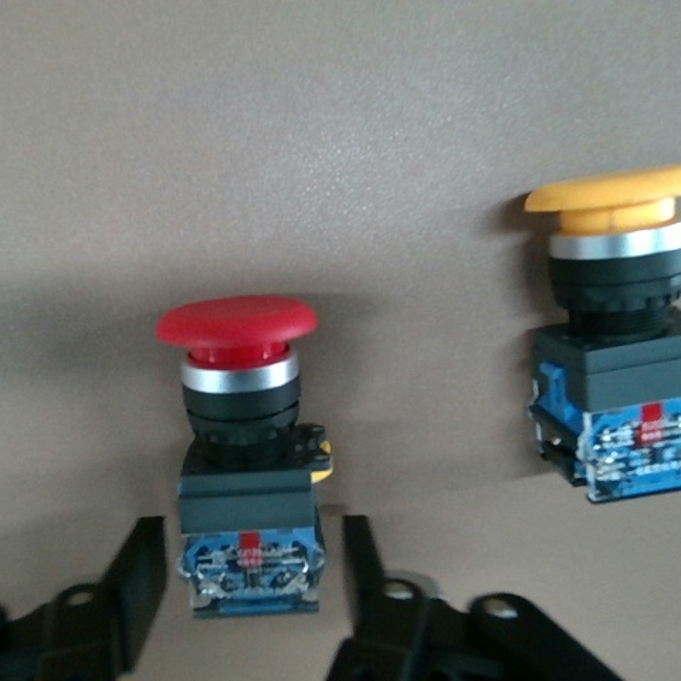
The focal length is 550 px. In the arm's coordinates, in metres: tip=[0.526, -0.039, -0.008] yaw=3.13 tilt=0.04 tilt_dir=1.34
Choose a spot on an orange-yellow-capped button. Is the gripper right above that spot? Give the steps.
Orange-yellow-capped button: pixel (626, 342)
Where the gripper would land: (252, 542)
Error right in the picture ≈ 0.089 m
Error up in the picture ≈ 0.063 m
Picture right, in the arm's axes = (cos(yaw), sin(yaw)) = (cos(3.13), sin(3.13)) = (-1.000, 0.012)
Picture up, in the arm's axes = (-sin(yaw), cos(yaw)) = (-0.012, -1.000)
Move = error right * picture right + error up * picture up = 0.089 * (-1.000, 0.012) + 0.063 * (-0.012, -1.000) = (-0.090, -0.062) m
Target = tip + move = (0.526, -0.039) + (-0.090, -0.062) = (0.436, -0.101) m
Distance to move = sqrt((-0.090)^2 + (-0.062)^2) = 0.109 m
Lined up (within 0.02 m)? 0.109 >= 0.02, so no
